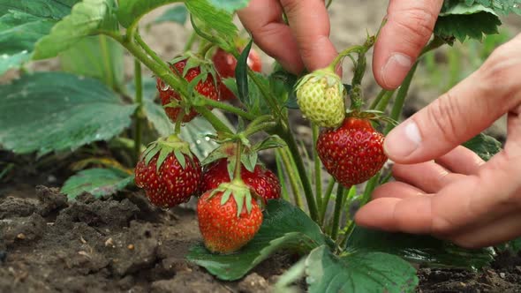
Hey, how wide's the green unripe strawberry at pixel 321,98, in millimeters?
around 18mm
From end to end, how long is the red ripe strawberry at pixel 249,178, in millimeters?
around 32mm
